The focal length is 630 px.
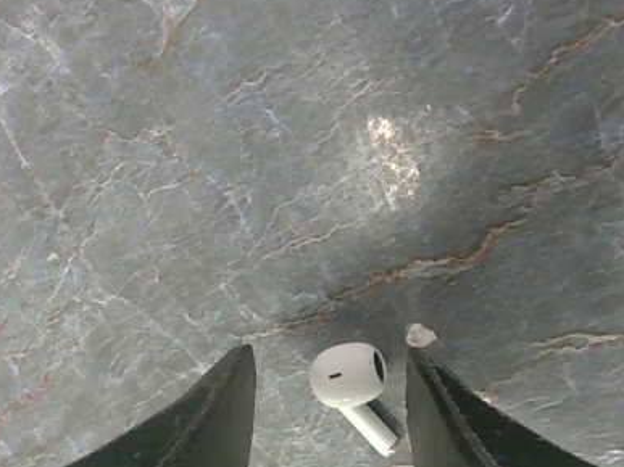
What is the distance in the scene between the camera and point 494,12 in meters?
0.123

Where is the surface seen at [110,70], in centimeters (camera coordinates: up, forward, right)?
(4.1, 16.3, -5.0)

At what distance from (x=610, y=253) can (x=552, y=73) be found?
0.038 m

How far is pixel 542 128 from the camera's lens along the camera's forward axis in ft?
0.407

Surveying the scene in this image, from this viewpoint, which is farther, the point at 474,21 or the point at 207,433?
the point at 474,21

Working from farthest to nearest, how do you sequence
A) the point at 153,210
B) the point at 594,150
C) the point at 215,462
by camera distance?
the point at 153,210
the point at 594,150
the point at 215,462

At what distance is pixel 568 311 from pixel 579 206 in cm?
2.3

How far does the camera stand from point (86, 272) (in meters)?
0.186

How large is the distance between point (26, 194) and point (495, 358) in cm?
13.9

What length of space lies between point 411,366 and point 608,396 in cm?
4.6

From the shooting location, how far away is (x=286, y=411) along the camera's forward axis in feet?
0.557

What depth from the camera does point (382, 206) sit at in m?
0.143

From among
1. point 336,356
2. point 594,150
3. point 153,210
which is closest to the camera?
point 594,150

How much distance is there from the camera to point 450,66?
5.07 inches

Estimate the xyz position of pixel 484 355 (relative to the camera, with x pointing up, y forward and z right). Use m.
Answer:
(-0.028, 0.142, 0.040)

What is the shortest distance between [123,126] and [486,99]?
0.302ft

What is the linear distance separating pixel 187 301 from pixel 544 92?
105mm

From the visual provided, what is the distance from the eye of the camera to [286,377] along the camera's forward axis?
6.57 inches

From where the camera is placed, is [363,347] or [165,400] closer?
[363,347]

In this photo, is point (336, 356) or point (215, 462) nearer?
point (215, 462)

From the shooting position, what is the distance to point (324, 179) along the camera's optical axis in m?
0.147

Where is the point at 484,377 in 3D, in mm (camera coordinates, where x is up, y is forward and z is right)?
(-34, 143, 40)

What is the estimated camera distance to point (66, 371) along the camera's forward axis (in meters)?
0.201
